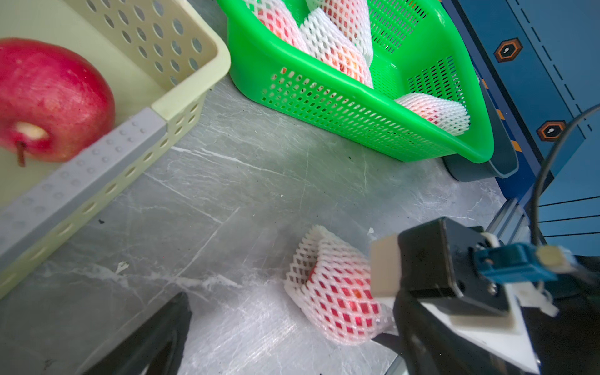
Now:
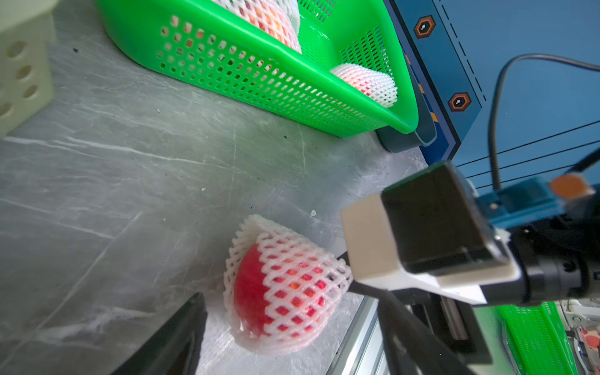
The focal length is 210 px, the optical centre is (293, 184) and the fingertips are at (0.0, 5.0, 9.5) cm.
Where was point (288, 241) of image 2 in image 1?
[343, 251]
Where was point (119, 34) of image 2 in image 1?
[238, 76]
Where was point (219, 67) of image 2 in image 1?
[306, 100]
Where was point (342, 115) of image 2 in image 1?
[408, 141]
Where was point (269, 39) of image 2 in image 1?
[351, 80]
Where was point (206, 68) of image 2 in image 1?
[295, 101]
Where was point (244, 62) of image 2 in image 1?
[326, 97]
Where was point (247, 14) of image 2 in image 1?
[331, 58]
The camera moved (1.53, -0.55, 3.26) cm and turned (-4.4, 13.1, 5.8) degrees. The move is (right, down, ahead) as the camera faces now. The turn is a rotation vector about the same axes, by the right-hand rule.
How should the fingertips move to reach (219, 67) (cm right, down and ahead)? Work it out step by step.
Match in image 1: (306, 100)
Lens distortion: small
Without the rotation = (306, 100) rotated by (4.4, -13.1, -5.8) degrees = (247, 81)
Parallax in x = 247 − 219 = 28 px
Pixels from centre = 247 − 293 = -46 px
Depth = (focal length × move right − pixels from centre × move ahead) ÷ parallax = (210 × 1.53 − (-46) × 3.26) ÷ 28 = (321.3 − (-149.96)) ÷ 28 = 471.26 ÷ 28 = 16.8 cm
Right of the camera ≈ -5.9 cm
Down from the camera ≈ -8.7 cm
Offset = (right, down, depth) − fingertips = (-5.9, -8.7, 16.8) − (0.0, 5.0, 9.5) = (-5.9, -13.7, 7.3) cm
Would the fingertips close on that exact spot? no
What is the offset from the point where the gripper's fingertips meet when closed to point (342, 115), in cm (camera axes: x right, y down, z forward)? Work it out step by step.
Match in image 1: (408, 141)
Lens distortion: small
Without the rotation = (408, 141) rotated by (4.4, -13.1, -5.8) degrees = (348, 120)
Parallax in x = 348 − 342 = 6 px, too small to triangulate
Depth ≈ 24.4 cm
Right of the camera ≈ 5.7 cm
Down from the camera ≈ -7.5 cm
Offset = (right, down, depth) − fingertips = (5.7, -7.5, 24.4) − (0.0, 5.0, 9.5) = (5.7, -12.5, 14.9) cm
Would the fingertips close on that exact spot? no
